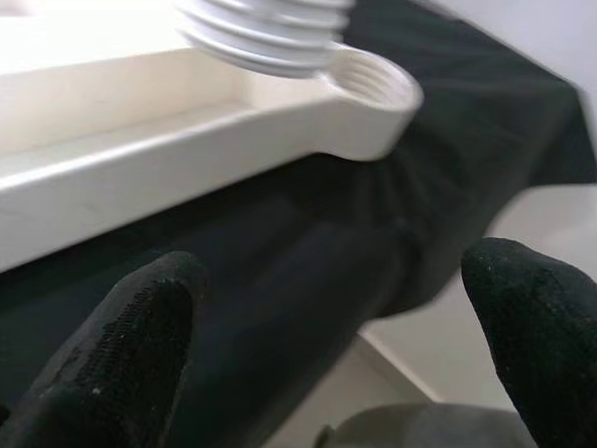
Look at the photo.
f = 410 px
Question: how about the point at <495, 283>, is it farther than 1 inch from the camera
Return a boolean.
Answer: True

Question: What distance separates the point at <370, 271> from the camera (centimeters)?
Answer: Looks like 20.8 centimeters.

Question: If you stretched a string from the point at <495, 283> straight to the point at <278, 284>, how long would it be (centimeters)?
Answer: Close to 11.1 centimeters.

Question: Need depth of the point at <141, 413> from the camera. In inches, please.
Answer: Roughly 2.6 inches.

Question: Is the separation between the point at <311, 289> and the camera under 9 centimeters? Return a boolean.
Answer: False

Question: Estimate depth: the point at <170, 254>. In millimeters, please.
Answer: About 97 millimeters from the camera.

